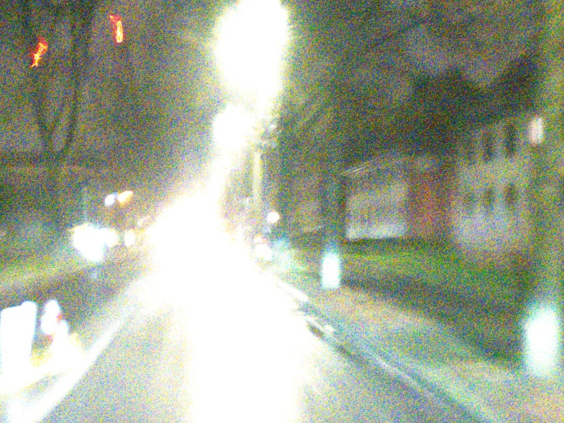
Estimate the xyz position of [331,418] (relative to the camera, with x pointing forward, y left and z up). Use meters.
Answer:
(6.56, -0.40, -1.59)

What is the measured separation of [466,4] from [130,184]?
62.9 meters

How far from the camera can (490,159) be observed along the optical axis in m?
44.1

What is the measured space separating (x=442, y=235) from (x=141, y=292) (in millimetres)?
32502

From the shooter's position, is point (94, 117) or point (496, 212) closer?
point (94, 117)

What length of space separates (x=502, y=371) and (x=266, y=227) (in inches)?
1061

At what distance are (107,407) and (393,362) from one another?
3697 mm

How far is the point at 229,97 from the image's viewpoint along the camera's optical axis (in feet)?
144

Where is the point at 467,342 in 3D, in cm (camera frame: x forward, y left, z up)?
(995, -223, -150)

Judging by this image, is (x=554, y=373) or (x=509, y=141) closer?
(x=554, y=373)

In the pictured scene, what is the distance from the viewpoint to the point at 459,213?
161ft

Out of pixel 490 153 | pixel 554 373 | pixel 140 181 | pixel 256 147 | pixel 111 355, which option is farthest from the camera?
pixel 140 181

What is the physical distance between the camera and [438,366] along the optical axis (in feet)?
27.4

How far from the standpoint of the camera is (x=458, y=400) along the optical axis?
7268mm

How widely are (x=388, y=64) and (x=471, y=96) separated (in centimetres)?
368

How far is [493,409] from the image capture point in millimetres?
6645

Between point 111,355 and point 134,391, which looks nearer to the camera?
point 134,391

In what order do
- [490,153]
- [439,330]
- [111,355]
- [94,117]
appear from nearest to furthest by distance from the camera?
1. [111,355]
2. [439,330]
3. [94,117]
4. [490,153]

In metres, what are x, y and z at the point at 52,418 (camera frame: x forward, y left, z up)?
(6.33, 1.82, -1.58)

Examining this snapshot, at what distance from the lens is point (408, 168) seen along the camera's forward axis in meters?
61.1

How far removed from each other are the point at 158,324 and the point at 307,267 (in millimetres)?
14513

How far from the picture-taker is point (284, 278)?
22649 millimetres

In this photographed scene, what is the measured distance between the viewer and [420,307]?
13.7 metres
